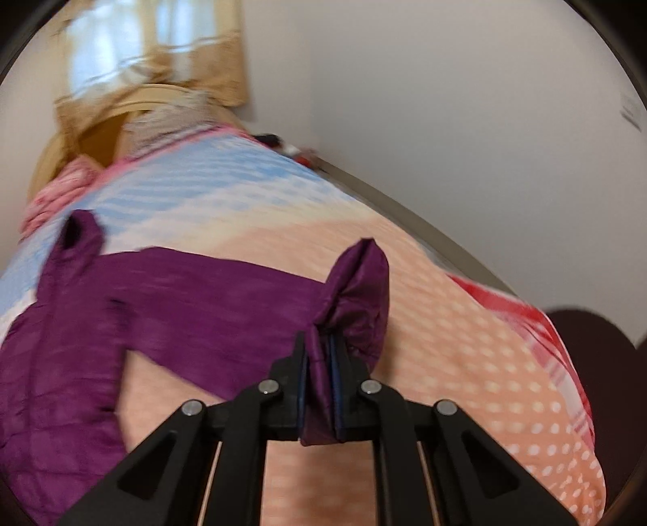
dist point [525, 336] to point [256, 113] (mm) ... 1907
point [525, 336] observed depth (mm) ... 199
camera-to-point [256, 113] distance (mm) ... 1481
far object point [490, 392] vs point [502, 323] ... point [502, 323]
farther target (point [127, 132], point [256, 327]) ... point [127, 132]
point [227, 359] distance from lens (mm) ... 184
